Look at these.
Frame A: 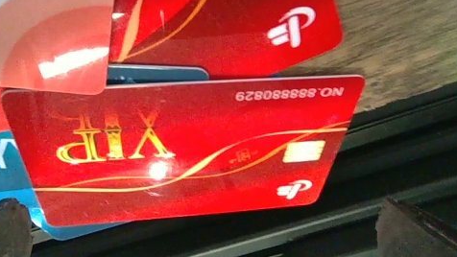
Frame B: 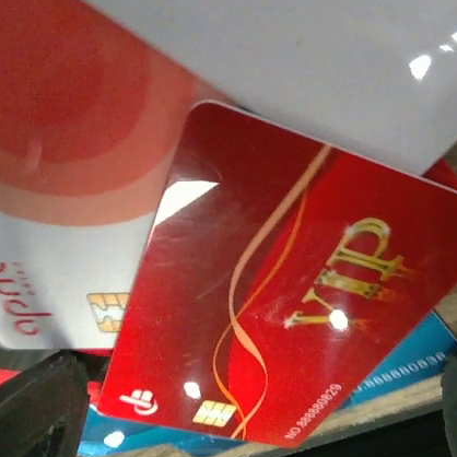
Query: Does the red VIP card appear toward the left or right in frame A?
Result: Left.
